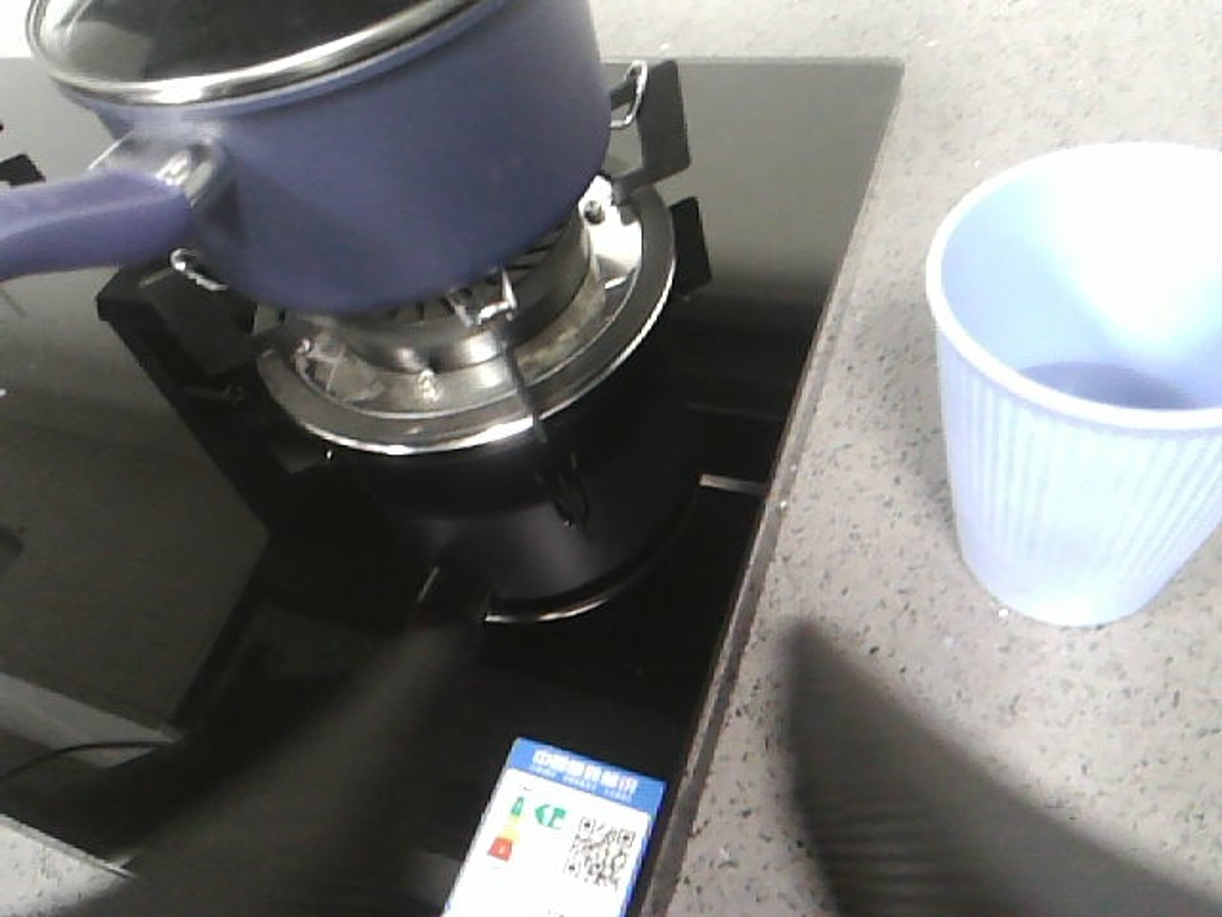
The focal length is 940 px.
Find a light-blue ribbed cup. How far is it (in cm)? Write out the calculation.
Location: (1075, 268)
Opposite edges: (1074, 149), (1074, 625)
Apparent span = 625 - 149 = 476 px
Actual span ~ 12.6 cm
Depth = focal length * actual span / apparent span = 940 * 12.6 / 476 = 24.9 cm
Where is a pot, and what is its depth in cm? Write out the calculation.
Location: (354, 157)
Opposite edges: (102, 156), (602, 156)
Apparent span = 602 - 102 = 500 px
Actual span ~ 14.8 cm
Depth = focal length * actual span / apparent span = 940 * 14.8 / 500 = 27.8 cm
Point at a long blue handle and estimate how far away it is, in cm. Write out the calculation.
Location: (104, 218)
Opposite edges: (86, 174), (98, 263)
Apparent span = sqrt((98 - 86)**2 + (263 - 174)**2) = 90 px
Actual span ~ 2.4 cm
Depth = focal length * actual span / apparent span = 940 * 2.4 / 90 = 25.1 cm
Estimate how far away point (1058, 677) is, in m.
0.258
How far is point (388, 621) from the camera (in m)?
0.309
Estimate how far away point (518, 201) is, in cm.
29.2
